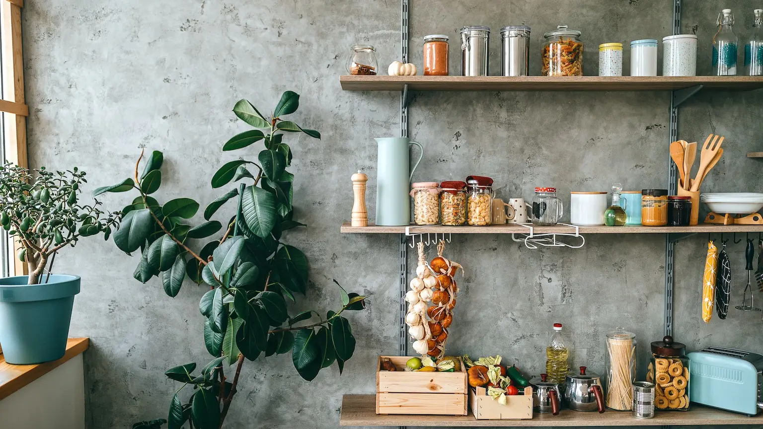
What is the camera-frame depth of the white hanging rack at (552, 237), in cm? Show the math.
Edges: (511, 237), (584, 236)
Actual span across the line of sight ≈ 29.9 cm
Span in the image = √((584 − 511)² + (237 − 236)²) = 73 px
Focal length ≈ 530 px
Depth = focal length × actual span / span in the image = 530 × 29.9 / 73 = 217.1 cm
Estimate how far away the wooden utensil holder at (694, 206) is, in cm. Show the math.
Edges: (691, 191), (689, 225)
Actual span across the line of sight ≈ 13.3 cm
Span in the image = √((691 − 689)² + (225 − 191)²) = 34 px
Depth = focal length × actual span / span in the image = 530 × 13.3 / 34 = 207.3 cm
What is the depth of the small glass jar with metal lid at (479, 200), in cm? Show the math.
Edges: (478, 175), (480, 225)
Actual span across the line of sight ≈ 18.7 cm
Span in the image = √((480 − 478)² + (225 − 175)²) = 50 px
Depth = focal length × actual span / span in the image = 530 × 18.7 / 50 = 198.2 cm
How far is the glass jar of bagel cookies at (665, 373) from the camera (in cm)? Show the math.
Edges: (666, 335), (666, 409)
Actual span across the line of sight ≈ 28.6 cm
Span in the image = 409 − 335 = 74 px
Depth = focal length × actual span / span in the image = 530 × 28.6 / 74 = 204.8 cm
